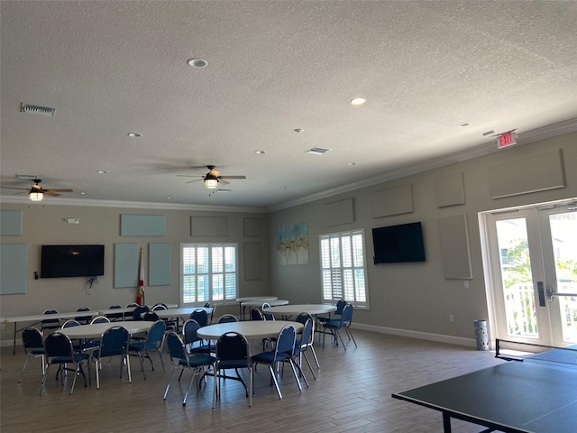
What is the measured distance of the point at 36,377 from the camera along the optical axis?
609cm

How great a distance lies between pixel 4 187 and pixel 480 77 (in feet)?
29.6

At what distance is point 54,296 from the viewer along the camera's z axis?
32.1 feet

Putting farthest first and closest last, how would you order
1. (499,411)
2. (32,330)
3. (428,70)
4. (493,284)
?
(493,284)
(32,330)
(428,70)
(499,411)

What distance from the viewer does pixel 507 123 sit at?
225 inches

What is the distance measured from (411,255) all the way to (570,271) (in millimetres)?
2720

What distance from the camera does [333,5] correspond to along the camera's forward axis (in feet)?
9.73

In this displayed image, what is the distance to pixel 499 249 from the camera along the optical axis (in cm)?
693

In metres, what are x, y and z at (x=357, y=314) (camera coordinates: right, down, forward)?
(1.64, 2.33, 9.48)

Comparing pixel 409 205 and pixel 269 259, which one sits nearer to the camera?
pixel 409 205

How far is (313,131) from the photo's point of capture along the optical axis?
5.73 metres

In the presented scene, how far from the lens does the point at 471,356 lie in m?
6.27

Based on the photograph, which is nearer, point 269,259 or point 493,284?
point 493,284

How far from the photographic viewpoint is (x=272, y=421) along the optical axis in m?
3.97

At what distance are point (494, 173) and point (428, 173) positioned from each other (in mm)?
1371

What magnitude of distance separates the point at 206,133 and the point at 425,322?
5.52m

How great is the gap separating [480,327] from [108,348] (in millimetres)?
5845

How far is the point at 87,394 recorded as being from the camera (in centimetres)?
516

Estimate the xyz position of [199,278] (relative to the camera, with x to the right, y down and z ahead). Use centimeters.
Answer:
(-262, 182, 1174)

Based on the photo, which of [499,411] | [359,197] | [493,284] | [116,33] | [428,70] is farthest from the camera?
[359,197]

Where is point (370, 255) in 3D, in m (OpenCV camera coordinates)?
(1.88, 0.91, 9.19)

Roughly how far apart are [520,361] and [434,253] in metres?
4.49

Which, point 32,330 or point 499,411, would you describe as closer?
point 499,411
